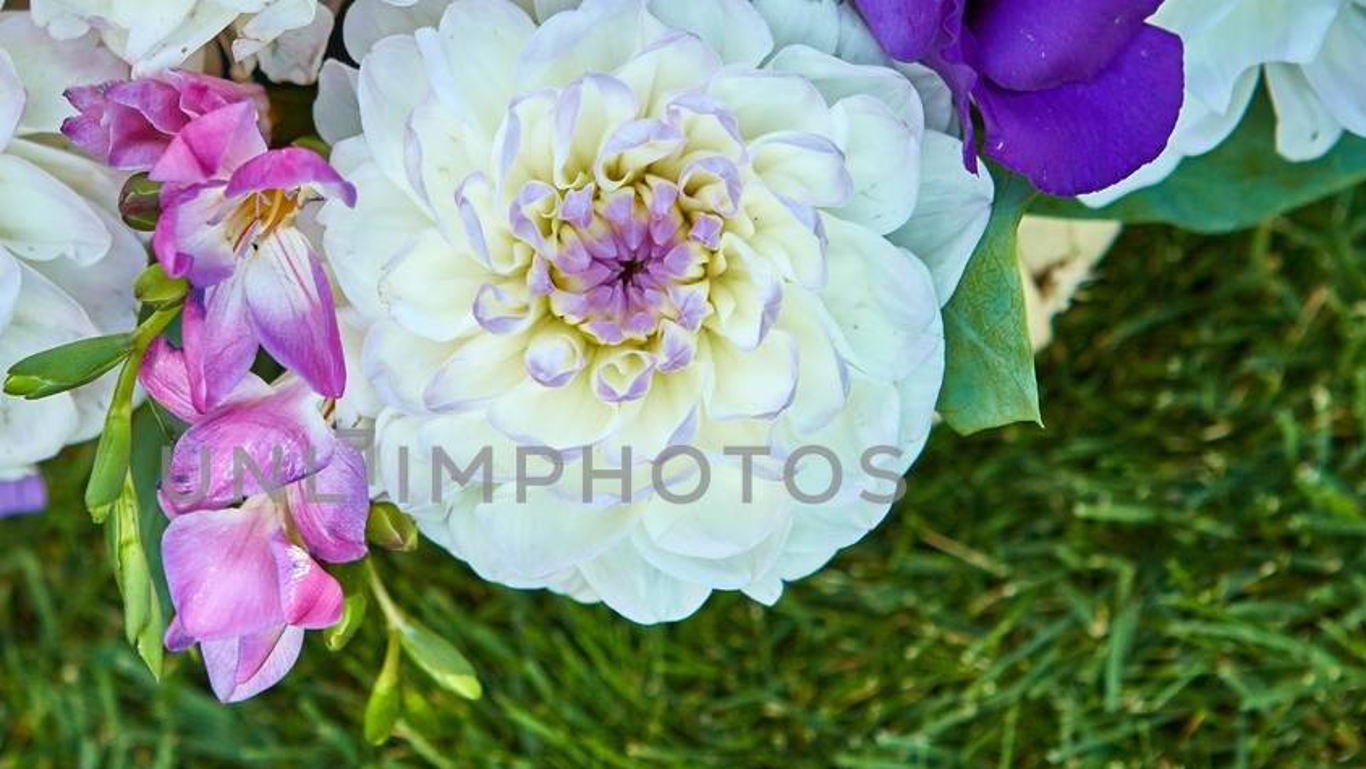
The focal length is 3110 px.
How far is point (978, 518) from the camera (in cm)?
71.6
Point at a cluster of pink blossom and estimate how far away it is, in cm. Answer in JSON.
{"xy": [211, 379], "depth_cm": 52.9}
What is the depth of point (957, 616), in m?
0.704
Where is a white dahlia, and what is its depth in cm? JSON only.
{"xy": [646, 276], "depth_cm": 51.7}
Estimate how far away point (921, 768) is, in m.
0.684
